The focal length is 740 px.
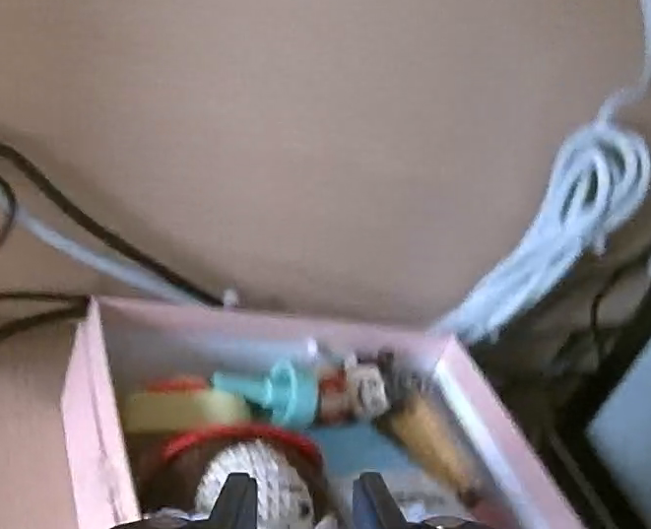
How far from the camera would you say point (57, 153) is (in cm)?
32.7

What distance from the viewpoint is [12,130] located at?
31.3 centimetres

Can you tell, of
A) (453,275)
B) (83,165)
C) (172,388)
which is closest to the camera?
(172,388)

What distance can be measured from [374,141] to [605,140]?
12.9cm

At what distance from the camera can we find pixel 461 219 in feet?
1.389

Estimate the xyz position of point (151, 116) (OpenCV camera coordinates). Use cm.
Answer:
(-8.1, -6.9, 33.4)

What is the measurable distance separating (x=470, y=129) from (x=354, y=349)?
0.438 feet

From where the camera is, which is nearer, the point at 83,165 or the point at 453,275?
the point at 83,165

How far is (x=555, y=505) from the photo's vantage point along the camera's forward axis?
0.314m

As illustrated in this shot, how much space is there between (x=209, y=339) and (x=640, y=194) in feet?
0.810

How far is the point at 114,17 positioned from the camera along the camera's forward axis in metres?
0.302

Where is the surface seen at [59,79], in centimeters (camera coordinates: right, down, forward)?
(-11.8, -8.4, 30.8)

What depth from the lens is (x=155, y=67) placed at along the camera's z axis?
320 mm

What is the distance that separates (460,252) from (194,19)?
21.1 centimetres

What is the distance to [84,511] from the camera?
27.5cm

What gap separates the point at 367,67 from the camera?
353 mm

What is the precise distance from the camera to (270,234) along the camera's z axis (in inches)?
15.36

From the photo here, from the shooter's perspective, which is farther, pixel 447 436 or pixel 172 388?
pixel 447 436

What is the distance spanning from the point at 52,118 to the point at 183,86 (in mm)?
62

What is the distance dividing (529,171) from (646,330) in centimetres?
11.4

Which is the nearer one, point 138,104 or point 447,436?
point 138,104

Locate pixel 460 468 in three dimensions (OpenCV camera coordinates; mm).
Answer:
(68, 101, 355)

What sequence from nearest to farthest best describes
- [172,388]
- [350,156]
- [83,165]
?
1. [172,388]
2. [83,165]
3. [350,156]
